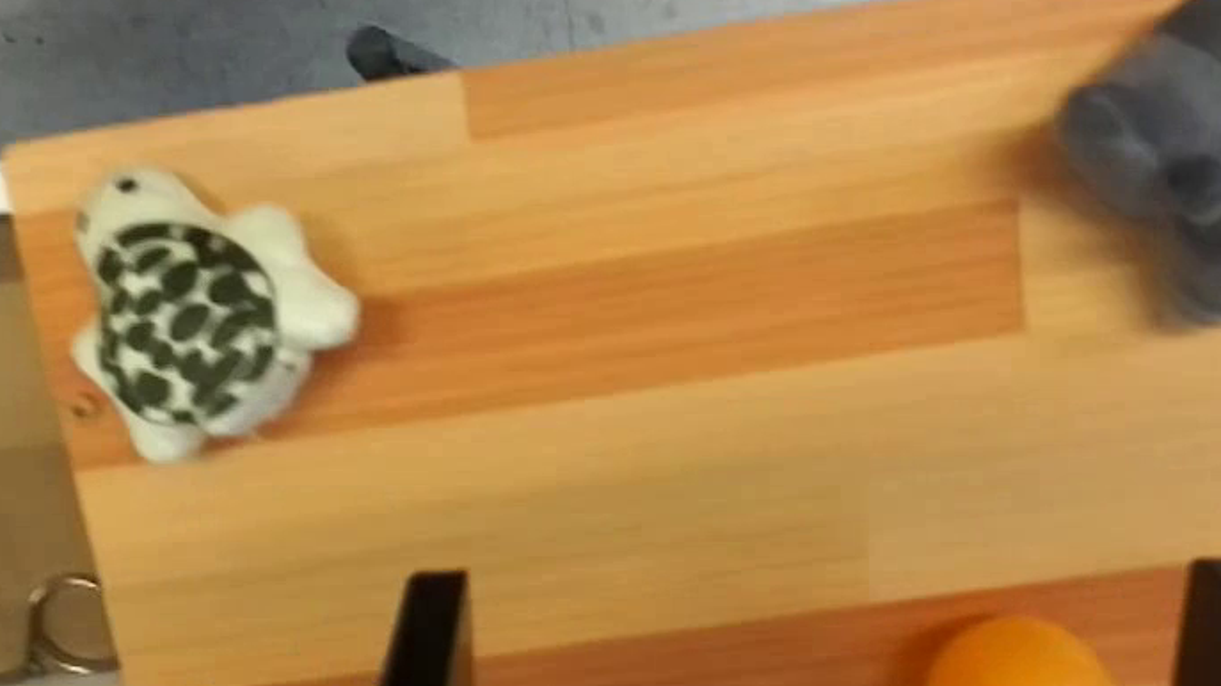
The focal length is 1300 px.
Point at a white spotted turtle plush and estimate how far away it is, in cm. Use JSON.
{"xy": [223, 308], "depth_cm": 27.1}
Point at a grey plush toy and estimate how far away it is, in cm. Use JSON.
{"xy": [1177, 148], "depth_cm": 24.6}
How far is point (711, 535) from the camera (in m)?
0.31
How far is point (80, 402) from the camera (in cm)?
30.7
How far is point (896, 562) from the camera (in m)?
0.31
